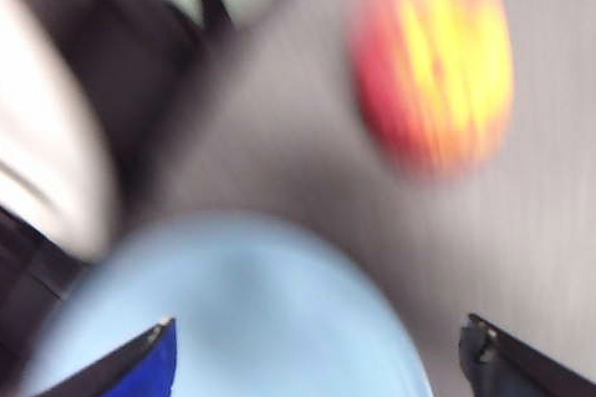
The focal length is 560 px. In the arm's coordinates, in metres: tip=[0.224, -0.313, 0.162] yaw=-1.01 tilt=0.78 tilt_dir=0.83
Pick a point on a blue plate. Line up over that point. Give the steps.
Blue plate: at (274, 393)
Where the gripper would land: (401, 390)
Gap right in the image ≈ -0.060 m
Gap up in the image ≈ 0.001 m
Image right, in the arm's axes = (cos(yaw), sin(yaw)) = (cos(-1.01), sin(-1.01)) = (0.532, -0.847)
Image up, in the arm's axes = (-sin(yaw), cos(yaw)) = (0.847, 0.532)
Move = gap right × image right + gap up × image up = -0.060 × (0.532, -0.847) + 0.001 × (0.847, 0.532) = (-0.031, 0.051) m
Goal = tip + move = (0.224, -0.313) + (-0.031, 0.051) = (0.193, -0.262) m
Length of the move = √((-0.031)² + 0.051²) = 0.060 m
Lined up to begin with (within 0.02 m)? 0.060 ≥ 0.02, so no
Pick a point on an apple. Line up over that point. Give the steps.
Apple: at (433, 59)
Where the gripper would land: (401, 390)
Gap right in the image ≈ 0.030 m
Gap up in the image ≈ 0.124 m
Image right, in the arm's axes = (cos(yaw), sin(yaw)) = (cos(-1.01), sin(-1.01)) = (0.532, -0.847)
Image up, in the arm's axes = (-sin(yaw), cos(yaw)) = (0.847, 0.532)
Move = gap right × image right + gap up × image up = 0.030 × (0.532, -0.847) + 0.124 × (0.847, 0.532) = (0.121, 0.041) m
Goal = tip + move = (0.224, -0.313) + (0.121, 0.041) = (0.345, -0.272) m
Length of the move = √(0.121² + 0.041²) = 0.128 m
Lined up to begin with (within 0.02 m)? 0.128 ≥ 0.02, so no
